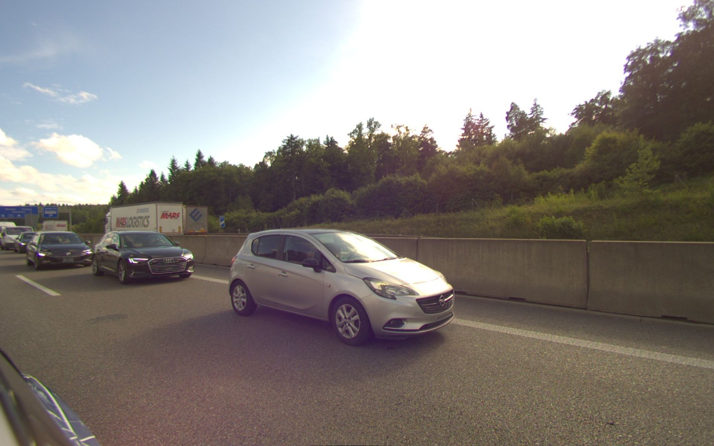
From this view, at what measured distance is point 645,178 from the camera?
24.4 m

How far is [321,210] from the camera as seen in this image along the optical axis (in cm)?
5265

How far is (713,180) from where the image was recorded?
26.4m

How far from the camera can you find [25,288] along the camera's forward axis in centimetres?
999

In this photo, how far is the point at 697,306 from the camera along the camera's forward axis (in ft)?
18.0

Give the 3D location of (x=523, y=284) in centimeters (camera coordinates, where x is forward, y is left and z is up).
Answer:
(719, -334, -118)

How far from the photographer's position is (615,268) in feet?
20.5

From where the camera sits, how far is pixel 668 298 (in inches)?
226

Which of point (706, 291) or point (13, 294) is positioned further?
point (13, 294)

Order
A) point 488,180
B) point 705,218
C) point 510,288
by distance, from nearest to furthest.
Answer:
1. point 510,288
2. point 705,218
3. point 488,180

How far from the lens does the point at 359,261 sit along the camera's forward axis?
16.6 ft

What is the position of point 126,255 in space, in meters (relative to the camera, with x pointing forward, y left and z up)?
(10.18, 6.16, -0.90)

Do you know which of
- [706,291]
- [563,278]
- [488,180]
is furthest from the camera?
[488,180]

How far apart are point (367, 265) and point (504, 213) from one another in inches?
1150

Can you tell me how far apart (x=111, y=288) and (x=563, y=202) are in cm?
3069

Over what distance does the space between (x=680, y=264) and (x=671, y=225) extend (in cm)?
2173

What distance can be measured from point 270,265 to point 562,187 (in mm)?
35658

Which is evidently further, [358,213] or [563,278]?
[358,213]

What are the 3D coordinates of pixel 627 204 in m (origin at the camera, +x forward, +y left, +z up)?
(25.11, -18.72, 1.10)

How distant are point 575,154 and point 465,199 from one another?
2090 cm

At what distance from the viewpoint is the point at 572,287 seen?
6608 mm

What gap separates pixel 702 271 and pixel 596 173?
106 feet
